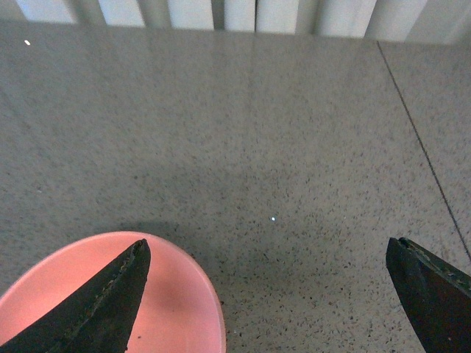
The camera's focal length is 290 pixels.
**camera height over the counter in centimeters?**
24.3

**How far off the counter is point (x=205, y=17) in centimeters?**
2.7

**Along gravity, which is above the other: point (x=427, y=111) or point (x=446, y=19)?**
point (x=446, y=19)

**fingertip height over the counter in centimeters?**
14.9

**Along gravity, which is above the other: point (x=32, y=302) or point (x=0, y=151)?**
point (x=32, y=302)

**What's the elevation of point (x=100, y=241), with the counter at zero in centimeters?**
5.5

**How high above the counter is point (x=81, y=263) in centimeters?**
4.5

